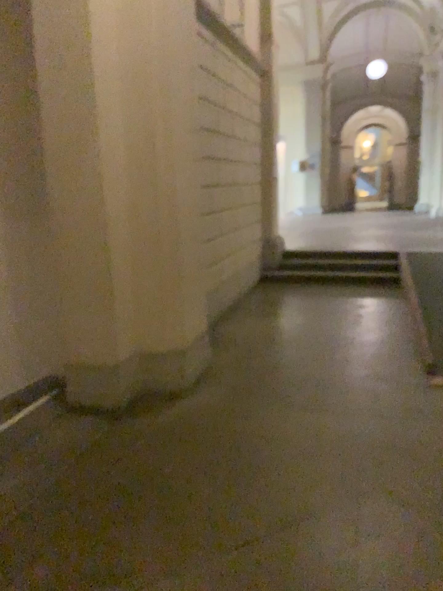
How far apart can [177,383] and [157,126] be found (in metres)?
1.76

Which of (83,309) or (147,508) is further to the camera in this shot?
(83,309)

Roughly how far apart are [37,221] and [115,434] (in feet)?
5.46

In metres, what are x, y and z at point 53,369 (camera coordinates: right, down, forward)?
(-1.30, 0.62, 3.89)

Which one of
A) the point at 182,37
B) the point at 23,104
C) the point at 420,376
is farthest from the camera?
the point at 420,376

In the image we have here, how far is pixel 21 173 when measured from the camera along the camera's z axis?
357 cm

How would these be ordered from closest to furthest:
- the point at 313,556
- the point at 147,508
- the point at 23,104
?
the point at 313,556 < the point at 147,508 < the point at 23,104

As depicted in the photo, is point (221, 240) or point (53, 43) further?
point (221, 240)

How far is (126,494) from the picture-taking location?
244cm

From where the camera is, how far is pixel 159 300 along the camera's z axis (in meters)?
3.46

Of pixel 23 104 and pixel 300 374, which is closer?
pixel 23 104

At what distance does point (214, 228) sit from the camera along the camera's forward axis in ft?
13.8

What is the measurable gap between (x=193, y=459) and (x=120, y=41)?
2544mm

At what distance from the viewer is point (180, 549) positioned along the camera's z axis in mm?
2066

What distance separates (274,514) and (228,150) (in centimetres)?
347

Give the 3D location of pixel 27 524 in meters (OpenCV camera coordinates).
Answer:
(-0.87, 1.06, 2.25)

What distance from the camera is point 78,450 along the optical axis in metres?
2.87

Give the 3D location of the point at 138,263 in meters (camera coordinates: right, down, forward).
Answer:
(-0.56, -0.18, 3.40)

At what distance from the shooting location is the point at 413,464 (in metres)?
2.66

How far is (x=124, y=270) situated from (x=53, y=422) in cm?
109

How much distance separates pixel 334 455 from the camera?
275 centimetres

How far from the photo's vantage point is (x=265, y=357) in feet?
14.1

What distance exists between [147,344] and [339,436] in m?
1.40
